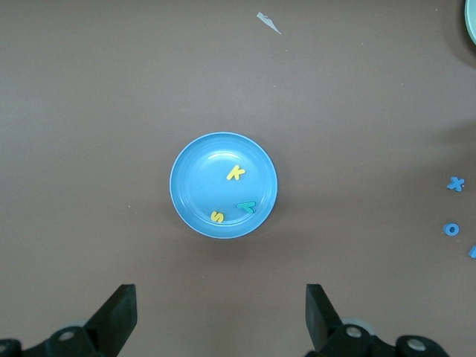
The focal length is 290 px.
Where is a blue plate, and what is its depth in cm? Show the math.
Location: (224, 180)
Endpoints: (169, 185), (277, 185)
Apparent size = 277 - 169 = 108 px
Actual size ~ 19.6 cm
Distance from the camera = focal length * actual size / apparent size = 290 * 19.6 / 108 = 52.6 cm
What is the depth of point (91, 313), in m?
0.595
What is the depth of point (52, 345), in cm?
9.8
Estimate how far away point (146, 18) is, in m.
0.514
